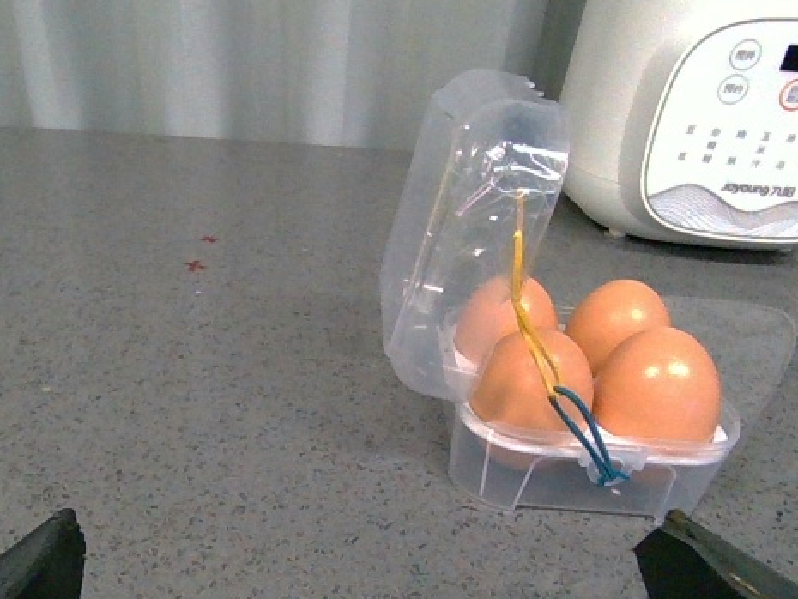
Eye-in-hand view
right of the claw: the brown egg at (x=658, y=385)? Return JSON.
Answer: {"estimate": true}
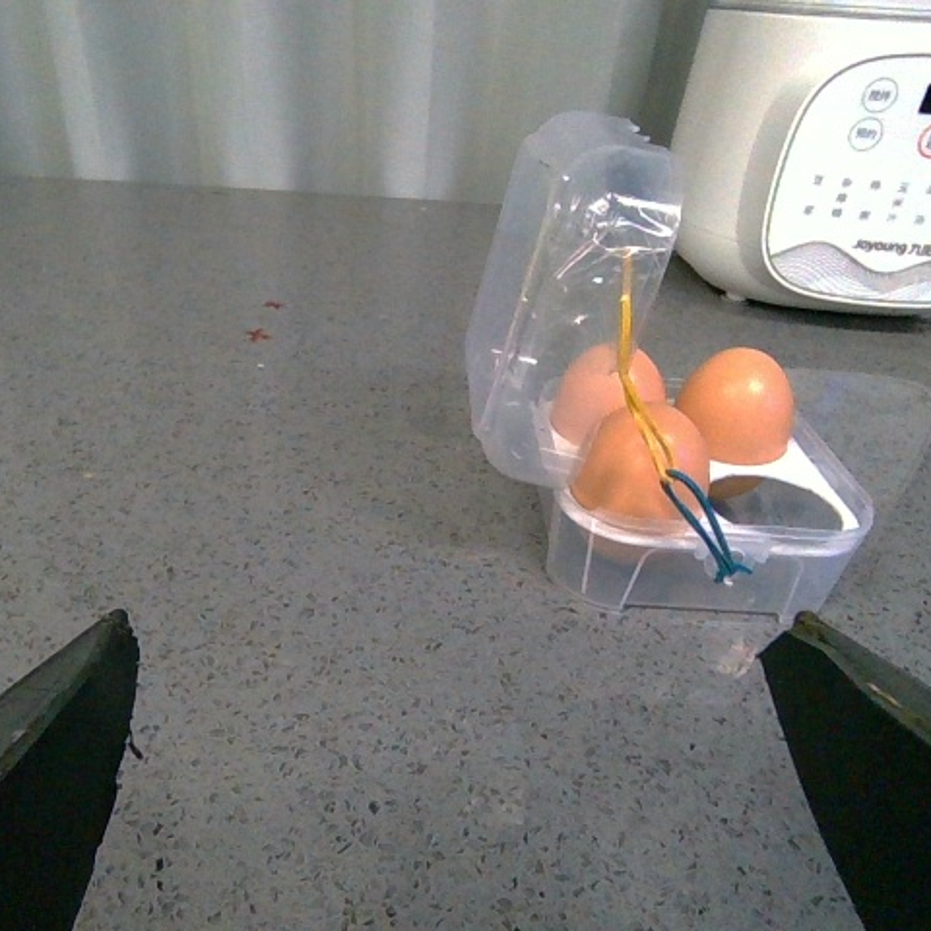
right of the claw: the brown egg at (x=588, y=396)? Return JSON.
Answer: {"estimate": true}
